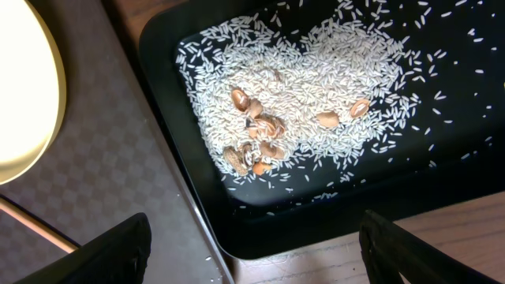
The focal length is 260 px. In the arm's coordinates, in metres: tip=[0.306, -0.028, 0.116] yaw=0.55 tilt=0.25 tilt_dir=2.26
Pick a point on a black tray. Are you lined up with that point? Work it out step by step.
Black tray: pixel (407, 188)
Spot straight below the gripper: (255, 155)
Offset right in the picture ≈ 0.125 m
Offset up in the picture ≈ -0.025 m
Picture right, in the arm's axes = (cos(yaw), sin(yaw)) = (cos(0.55), sin(0.55)) = (0.853, 0.523)
Picture up, in the arm's axes = (-sin(yaw), cos(yaw)) = (-0.523, 0.853)
Move = offset right × picture right + offset up × picture up = 0.125 × (0.853, 0.523) + (-0.025) × (-0.523, 0.853) = (0.120, 0.044) m
Goal = tip + move = (0.306, -0.028) + (0.120, 0.044) = (0.426, 0.016) m
Length of the move = √(0.120² + 0.044²) = 0.128 m
Lined up (within 0.02 m)? 0.128 ≥ 0.02, so no
